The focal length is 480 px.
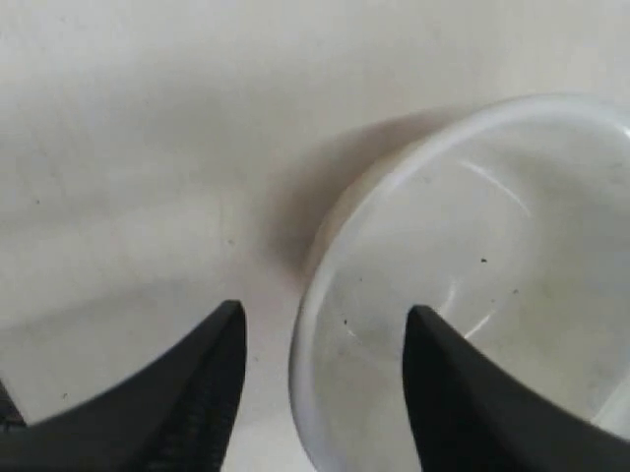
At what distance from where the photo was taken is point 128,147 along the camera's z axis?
0.444 ft

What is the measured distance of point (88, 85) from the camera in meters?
0.127

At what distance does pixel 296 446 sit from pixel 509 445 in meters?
0.149

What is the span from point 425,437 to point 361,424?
0.067m

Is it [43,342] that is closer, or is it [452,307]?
[43,342]

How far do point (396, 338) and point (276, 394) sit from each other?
5.0cm

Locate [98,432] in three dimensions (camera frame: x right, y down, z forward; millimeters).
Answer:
(-27, 27, 61)

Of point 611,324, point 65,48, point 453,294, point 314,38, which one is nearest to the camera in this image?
point 65,48

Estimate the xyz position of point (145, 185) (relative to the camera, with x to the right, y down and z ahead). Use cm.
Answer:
(-4.9, -0.9, 14.0)

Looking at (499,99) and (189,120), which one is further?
(499,99)

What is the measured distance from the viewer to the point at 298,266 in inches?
6.56

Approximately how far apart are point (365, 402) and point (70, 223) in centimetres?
11.2

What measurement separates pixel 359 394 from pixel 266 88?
10.8cm

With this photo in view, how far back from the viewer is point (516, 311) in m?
0.188

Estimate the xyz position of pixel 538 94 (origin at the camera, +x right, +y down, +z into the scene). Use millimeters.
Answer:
(83, -45, 181)

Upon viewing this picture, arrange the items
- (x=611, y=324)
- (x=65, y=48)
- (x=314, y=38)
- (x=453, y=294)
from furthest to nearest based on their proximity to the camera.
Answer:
(x=453, y=294) > (x=611, y=324) > (x=314, y=38) > (x=65, y=48)

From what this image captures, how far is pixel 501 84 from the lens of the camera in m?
0.173

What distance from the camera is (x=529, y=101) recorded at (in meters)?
0.118

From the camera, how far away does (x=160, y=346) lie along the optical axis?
0.158m

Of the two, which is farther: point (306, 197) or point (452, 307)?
point (452, 307)

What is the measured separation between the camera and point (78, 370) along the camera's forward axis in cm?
15.1

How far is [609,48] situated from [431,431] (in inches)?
6.49

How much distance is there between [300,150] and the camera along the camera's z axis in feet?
0.503
